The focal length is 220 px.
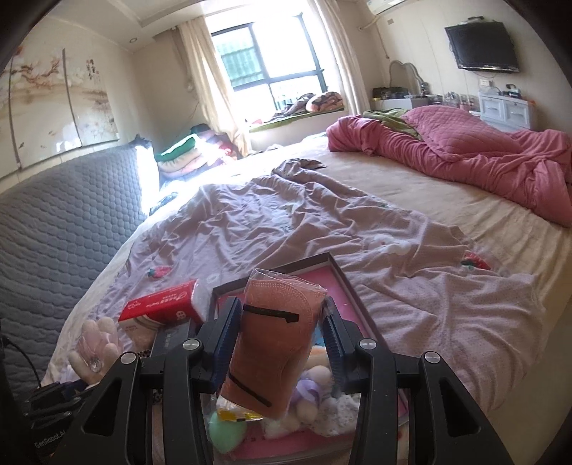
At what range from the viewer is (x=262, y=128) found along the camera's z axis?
2.66 m

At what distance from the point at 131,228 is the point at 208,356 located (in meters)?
1.31

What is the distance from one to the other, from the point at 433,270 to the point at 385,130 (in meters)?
0.81

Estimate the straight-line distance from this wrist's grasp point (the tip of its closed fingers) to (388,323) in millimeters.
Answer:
203

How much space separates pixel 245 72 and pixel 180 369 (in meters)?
3.88

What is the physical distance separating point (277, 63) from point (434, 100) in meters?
2.43

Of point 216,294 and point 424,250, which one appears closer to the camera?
point 424,250

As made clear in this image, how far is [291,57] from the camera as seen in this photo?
2.64 meters

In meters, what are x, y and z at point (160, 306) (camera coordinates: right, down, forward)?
(-0.196, 0.099, 0.309)

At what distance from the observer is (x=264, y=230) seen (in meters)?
0.58

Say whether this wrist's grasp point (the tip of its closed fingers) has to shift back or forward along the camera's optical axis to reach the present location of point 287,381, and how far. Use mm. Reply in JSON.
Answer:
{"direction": "back", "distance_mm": 23}

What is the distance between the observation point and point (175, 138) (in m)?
2.39

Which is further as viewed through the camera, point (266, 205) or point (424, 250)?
point (266, 205)

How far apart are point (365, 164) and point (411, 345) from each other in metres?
0.79

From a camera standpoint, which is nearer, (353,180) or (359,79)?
(353,180)

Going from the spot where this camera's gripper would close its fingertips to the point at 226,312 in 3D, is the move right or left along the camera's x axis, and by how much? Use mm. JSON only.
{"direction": "left", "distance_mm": 28}

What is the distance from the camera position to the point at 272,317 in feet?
0.36

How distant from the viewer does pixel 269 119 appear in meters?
2.99

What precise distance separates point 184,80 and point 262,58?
1.38 meters

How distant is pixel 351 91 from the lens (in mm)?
2312

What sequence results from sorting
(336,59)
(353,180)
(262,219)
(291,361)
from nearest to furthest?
(291,361), (262,219), (353,180), (336,59)

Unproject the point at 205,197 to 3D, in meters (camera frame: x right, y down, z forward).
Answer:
(-0.288, -0.179, 0.780)

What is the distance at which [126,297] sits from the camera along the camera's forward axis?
497mm

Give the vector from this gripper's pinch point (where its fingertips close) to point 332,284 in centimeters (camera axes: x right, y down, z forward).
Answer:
(8.2, 2.9, 22.4)

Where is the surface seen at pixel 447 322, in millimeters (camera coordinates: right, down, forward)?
(216, 102, 216)

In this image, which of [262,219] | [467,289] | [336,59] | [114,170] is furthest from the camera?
[336,59]

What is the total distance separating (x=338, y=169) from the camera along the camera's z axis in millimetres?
866
